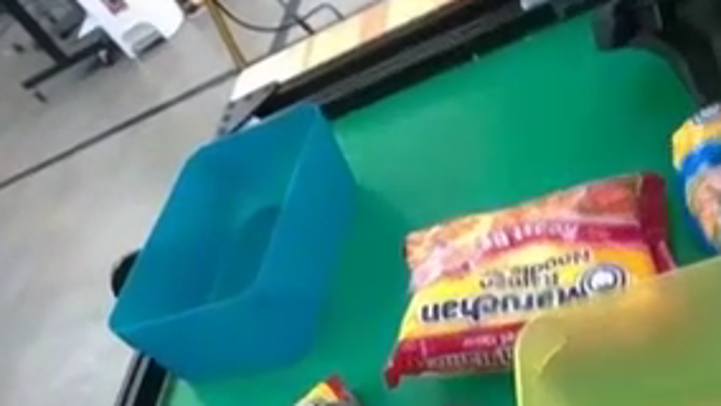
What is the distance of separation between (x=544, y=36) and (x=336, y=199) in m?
0.196

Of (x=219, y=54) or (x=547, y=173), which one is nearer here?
(x=547, y=173)

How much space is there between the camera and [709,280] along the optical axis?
12.38 inches

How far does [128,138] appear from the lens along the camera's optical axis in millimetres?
3439

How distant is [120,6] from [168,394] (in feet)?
12.146

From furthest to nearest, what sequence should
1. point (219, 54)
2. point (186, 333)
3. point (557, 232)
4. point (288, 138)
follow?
point (219, 54)
point (288, 138)
point (186, 333)
point (557, 232)

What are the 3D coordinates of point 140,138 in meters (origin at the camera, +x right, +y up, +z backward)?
(-0.901, 0.258, -3.372)

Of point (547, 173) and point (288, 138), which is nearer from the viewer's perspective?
point (547, 173)

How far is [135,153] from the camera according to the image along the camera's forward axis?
3.282m

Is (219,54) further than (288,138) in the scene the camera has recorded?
Yes

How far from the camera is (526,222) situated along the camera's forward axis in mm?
430

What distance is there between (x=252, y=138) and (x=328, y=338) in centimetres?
18.1

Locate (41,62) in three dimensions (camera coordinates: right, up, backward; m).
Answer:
(-1.894, 0.827, -4.902)

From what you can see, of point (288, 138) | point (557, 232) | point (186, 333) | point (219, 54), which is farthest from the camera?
point (219, 54)

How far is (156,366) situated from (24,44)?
212.08 inches

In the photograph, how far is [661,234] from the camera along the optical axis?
15.97 inches

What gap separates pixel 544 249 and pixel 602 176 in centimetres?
9.1

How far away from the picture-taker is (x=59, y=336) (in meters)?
2.555

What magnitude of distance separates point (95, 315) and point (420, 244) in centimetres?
226.2

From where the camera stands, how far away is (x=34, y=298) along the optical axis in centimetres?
285.3

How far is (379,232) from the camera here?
0.553 meters

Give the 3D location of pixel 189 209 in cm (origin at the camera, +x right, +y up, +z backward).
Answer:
(-12.9, -0.6, -61.6)

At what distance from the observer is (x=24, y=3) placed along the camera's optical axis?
4424 millimetres
